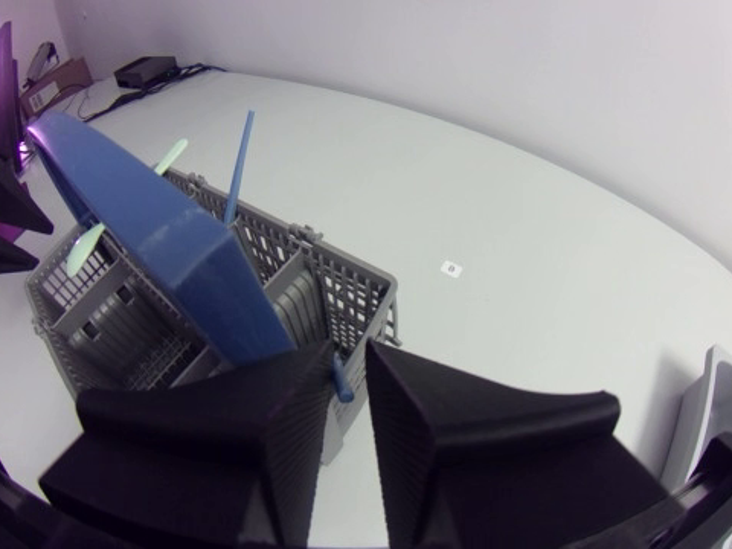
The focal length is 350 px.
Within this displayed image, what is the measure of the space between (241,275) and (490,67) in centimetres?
48.3

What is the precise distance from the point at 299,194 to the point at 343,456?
0.28 m

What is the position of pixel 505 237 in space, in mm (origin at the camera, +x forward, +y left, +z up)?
(340, -146, 38)

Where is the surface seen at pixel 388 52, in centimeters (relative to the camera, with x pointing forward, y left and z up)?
(47.0, -3.8, 35.2)

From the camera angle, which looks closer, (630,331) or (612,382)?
(612,382)

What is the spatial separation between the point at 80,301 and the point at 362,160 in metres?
0.35

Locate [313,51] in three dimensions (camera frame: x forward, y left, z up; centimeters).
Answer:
(54.1, 9.5, 41.3)

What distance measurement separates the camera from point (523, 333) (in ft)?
0.90

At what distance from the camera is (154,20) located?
2.283ft

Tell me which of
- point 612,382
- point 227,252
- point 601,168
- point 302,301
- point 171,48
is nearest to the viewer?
point 227,252

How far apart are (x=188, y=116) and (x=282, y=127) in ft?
0.74

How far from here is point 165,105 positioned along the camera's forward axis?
588mm

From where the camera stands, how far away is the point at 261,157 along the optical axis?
17.02 inches

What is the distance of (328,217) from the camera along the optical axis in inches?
14.09

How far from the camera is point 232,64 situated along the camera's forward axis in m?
0.68

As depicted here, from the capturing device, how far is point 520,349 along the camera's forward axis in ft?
0.86

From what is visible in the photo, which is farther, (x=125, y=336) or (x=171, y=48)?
(x=171, y=48)

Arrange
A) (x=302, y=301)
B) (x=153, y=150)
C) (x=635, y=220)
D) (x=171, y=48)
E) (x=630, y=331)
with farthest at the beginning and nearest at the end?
1. (x=171, y=48)
2. (x=153, y=150)
3. (x=635, y=220)
4. (x=630, y=331)
5. (x=302, y=301)

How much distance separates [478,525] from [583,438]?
0.84 inches

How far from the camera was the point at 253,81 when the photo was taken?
0.62m

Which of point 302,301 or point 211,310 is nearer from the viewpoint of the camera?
point 211,310

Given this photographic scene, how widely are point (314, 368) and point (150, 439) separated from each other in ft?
0.12

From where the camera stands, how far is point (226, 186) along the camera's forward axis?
1.300 ft
